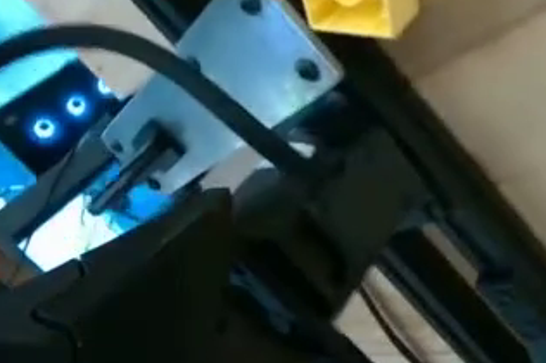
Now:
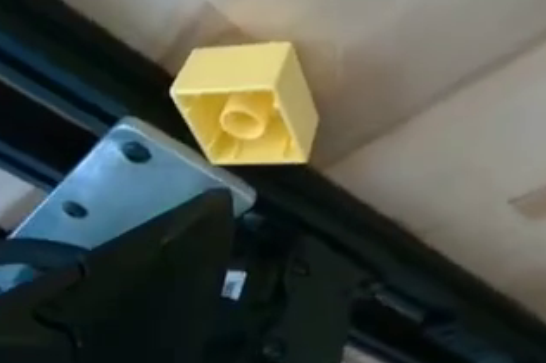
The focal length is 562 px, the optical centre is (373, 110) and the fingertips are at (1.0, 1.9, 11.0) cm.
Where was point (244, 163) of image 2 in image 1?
[339, 31]
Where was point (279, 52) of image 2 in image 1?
out of view
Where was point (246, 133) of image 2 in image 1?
out of view
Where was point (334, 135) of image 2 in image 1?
[432, 38]
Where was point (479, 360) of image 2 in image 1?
[530, 336]
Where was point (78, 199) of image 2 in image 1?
[195, 52]
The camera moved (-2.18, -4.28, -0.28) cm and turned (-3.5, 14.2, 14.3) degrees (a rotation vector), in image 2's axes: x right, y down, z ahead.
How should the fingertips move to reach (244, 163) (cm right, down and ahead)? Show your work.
Same point in image 1: (339, 31)
Lens distortion: small
Without the rotation = (339, 31) rotated by (3.5, -14.2, -14.3) degrees = (170, 20)
Parallax in y = 20 - 163 = -143 px
Pixels from centre = 20 - 110 = -90 px
Depth = (focal length * move down - pixels from centre * move ahead) / parallax = (562 * (-4.28) - (-90) * (-0.28)) / (-143) = (-2405.36 - 25.2) / (-143) = -2430.56 / (-143) = 17.0 cm
Right of the camera = (x - centre x) * depth / focal length = (244 - 373) * 17.0 / 562 = -3.9 cm
Down from the camera = (y - centre y) * depth / focal length = (163 - 110) * 17.0 / 562 = 1.6 cm
Offset = (right, down, depth) - fingertips = (-3.9, 1.6, 17.0) - (1.0, 1.9, 11.0) = (-4.9, -0.3, 6.0) cm
Between the fingers? no
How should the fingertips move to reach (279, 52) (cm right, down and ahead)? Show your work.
Same point in image 1: out of view, so can't triangulate
Depth ≈ 15.7 cm
Right of the camera = (x - centre x) * depth / focal length = (279 - 373) * 15.7 / 562 = -2.6 cm
Down from the camera = (y - centre y) * depth / focal length = (52 - 110) * 15.7 / 562 = -1.6 cm
Offset = (right, down, depth) - fingertips = (-2.6, -1.6, 15.7) - (1.0, 1.9, 11.0) = (-3.6, -3.5, 4.7) cm
Between the fingers? no
